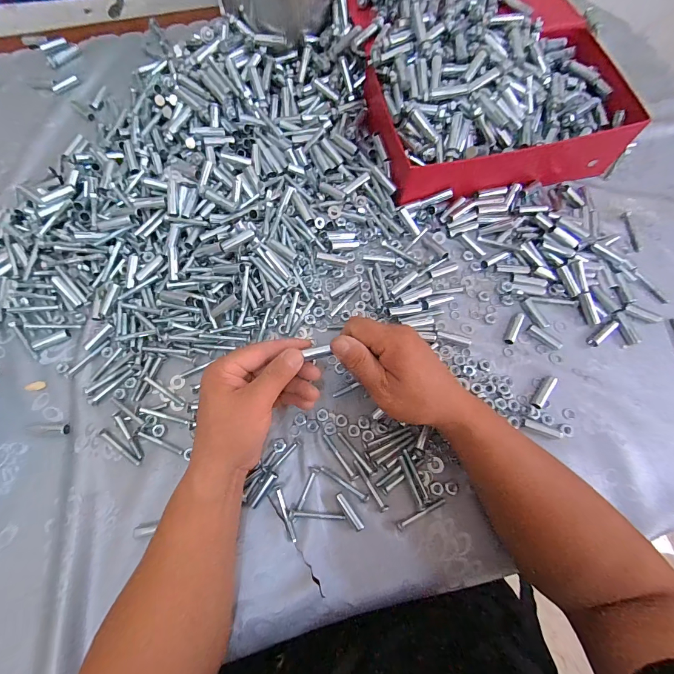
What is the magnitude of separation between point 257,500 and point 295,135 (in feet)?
1.504

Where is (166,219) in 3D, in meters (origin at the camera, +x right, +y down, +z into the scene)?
(-0.210, -0.142, 0.417)

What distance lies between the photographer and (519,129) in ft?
1.391

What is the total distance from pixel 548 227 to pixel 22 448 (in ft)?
2.139

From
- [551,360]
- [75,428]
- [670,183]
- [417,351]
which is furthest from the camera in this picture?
[670,183]

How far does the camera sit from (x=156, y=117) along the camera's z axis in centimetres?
45.9

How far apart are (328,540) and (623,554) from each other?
24.6 centimetres

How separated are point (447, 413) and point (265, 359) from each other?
0.163 meters

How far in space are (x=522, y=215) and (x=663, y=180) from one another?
0.254m

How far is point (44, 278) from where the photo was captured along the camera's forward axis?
0.398 metres

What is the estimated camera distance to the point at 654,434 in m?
0.377

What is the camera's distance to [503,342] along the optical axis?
406 mm

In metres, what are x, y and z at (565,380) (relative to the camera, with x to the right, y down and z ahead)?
(0.259, 0.052, 0.395)

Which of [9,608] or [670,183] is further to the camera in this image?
[670,183]

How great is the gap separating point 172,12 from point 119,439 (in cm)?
67.1

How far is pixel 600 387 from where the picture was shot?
1.286 feet

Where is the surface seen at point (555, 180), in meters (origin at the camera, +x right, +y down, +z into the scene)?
(0.293, -0.208, 0.481)

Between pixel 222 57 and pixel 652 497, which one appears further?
pixel 222 57

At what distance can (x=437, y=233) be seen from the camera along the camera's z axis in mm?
448

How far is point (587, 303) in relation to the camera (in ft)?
1.358

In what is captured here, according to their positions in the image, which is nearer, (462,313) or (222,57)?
(462,313)

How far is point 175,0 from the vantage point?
573 millimetres

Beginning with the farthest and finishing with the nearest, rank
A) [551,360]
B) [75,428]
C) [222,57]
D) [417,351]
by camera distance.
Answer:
[222,57]
[551,360]
[75,428]
[417,351]
